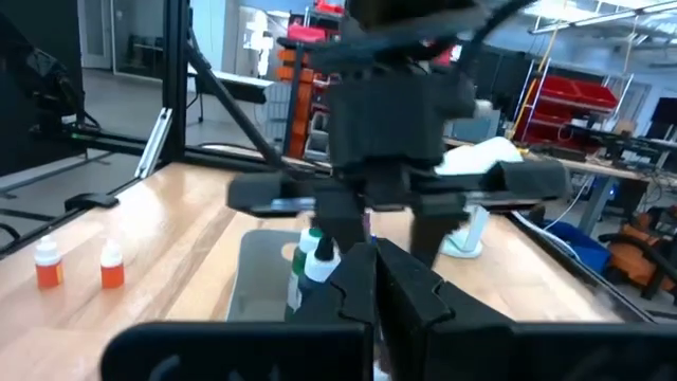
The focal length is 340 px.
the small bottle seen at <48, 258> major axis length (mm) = 48
